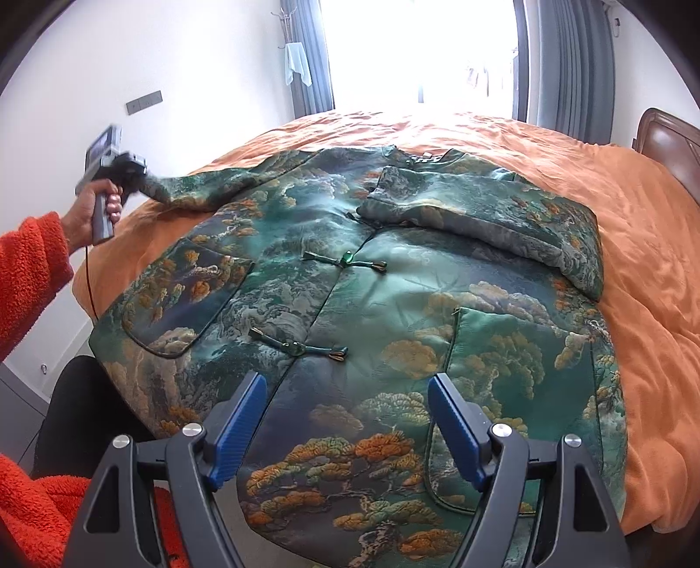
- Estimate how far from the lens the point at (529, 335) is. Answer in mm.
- Approx. 167 mm
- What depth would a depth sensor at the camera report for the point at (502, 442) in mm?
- Approx. 63 mm
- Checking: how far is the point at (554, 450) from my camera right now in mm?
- Approx. 57 mm
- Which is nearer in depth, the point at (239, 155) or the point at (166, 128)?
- The point at (239, 155)
